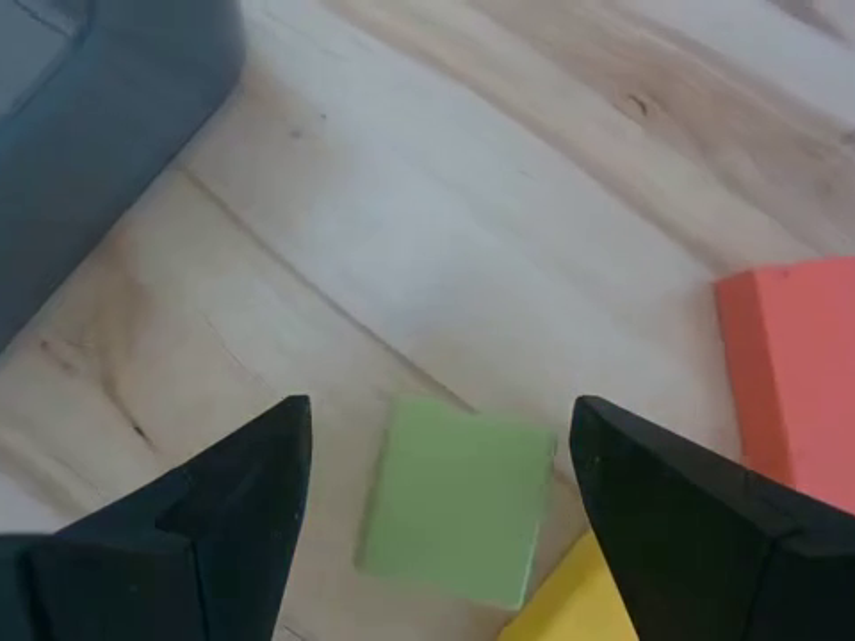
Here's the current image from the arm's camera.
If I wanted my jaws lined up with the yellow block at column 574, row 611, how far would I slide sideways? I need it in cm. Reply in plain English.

Roughly 2.5 centimeters right.

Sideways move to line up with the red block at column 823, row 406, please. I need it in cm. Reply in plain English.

That's 7.8 centimeters right.

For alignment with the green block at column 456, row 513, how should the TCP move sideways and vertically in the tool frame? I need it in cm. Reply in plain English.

It needs 0.3 centimeters right and 2.5 centimeters down.

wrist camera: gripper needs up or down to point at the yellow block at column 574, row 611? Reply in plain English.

Looks like down.

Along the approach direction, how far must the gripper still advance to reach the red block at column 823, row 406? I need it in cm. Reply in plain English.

Around 0.8 centimeters forward.

